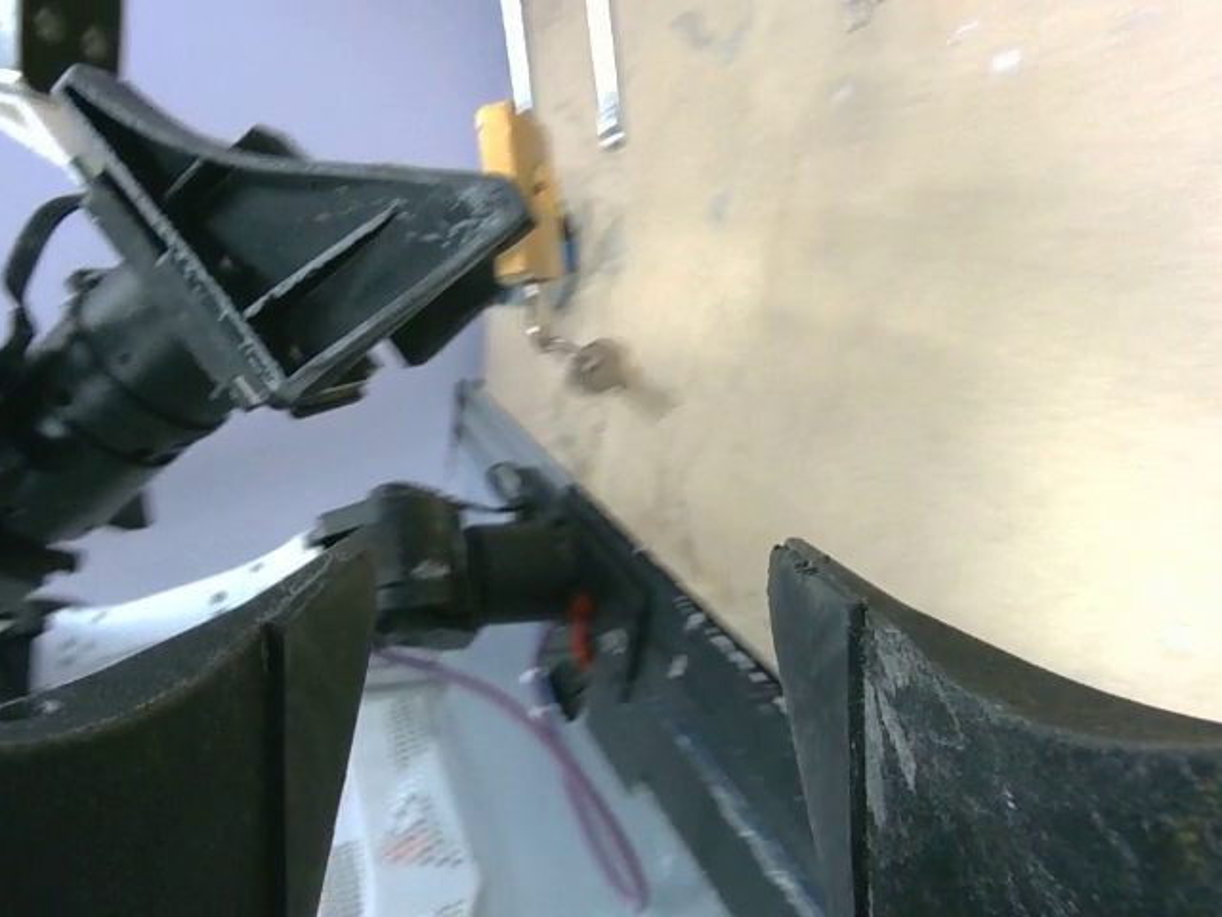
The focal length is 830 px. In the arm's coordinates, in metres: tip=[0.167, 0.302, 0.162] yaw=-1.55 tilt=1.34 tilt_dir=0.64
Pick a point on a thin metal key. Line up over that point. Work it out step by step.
Thin metal key: pixel (608, 128)
Going straight down, the gripper lands at: (1136, 535)
Gap right in the image ≈ -0.295 m
Gap up in the image ≈ 0.218 m
Image right, in the arm's axes = (cos(yaw), sin(yaw)) = (cos(-1.55), sin(-1.55)) = (0.021, -1.000)
Image up, in the arm's axes = (-sin(yaw), cos(yaw)) = (1.000, 0.021)
Move = gap right · image right + gap up · image up = -0.295 · (0.021, -1.000) + 0.218 · (1.000, 0.021) = (0.212, 0.300) m
New position = tip + move = (0.167, 0.302) + (0.212, 0.300) = (0.379, 0.602) m
Distance to move = √(0.212² + 0.300²) = 0.367 m
Lined up to begin with (within 0.02 m)? 0.367 ≥ 0.02, so no
